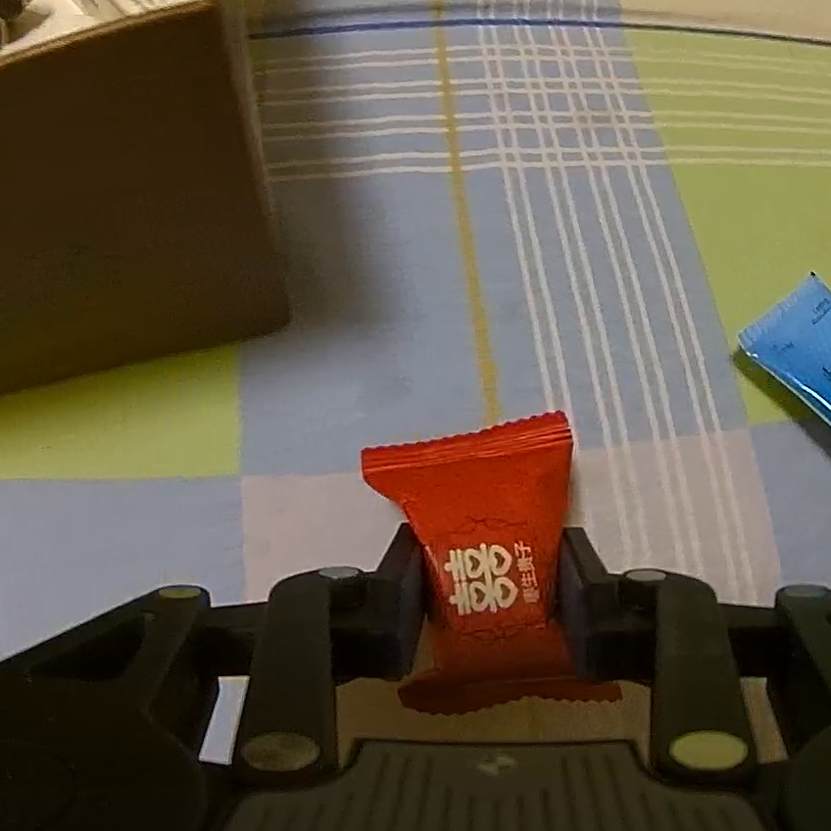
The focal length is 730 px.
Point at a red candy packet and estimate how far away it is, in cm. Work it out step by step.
Pixel: (483, 502)
Edge pixels: (461, 435), (511, 698)
Size in pixels = sqrt((511 - 461)^2 + (698 - 435)^2) = 268 px
Physical size ≈ 5.7 cm
Distance from the camera = focal length * physical size / size in pixels = 730 * 5.7 / 268 = 15.5 cm
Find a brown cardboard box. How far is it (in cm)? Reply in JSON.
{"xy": [64, 210], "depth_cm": 12.7}
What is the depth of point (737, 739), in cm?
6.1
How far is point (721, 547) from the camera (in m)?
0.20
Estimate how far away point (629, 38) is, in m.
0.27
